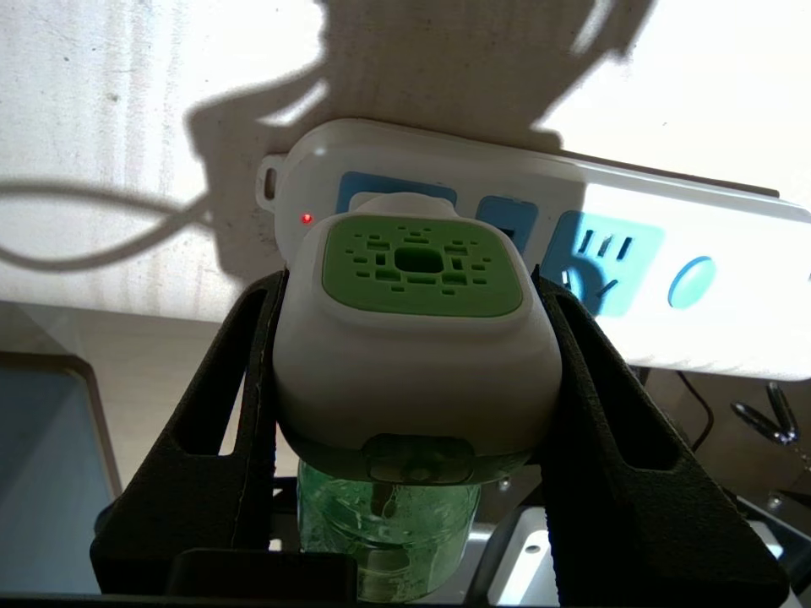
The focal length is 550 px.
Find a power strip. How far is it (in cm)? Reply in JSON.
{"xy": [662, 262], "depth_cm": 17.0}
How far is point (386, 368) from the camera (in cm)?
8.2
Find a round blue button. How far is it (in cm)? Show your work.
Position in the image: (690, 281)
Edges: (675, 307), (709, 256)
Apparent size = sqrt((709 - 675)^2 + (307 - 256)^2) = 61 px
Physical size ≈ 1.9 cm
Distance = focal length * physical size / apparent size = 550 * 1.9 / 61 = 17.1 cm
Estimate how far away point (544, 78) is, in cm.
16.5
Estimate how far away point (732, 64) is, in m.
0.16
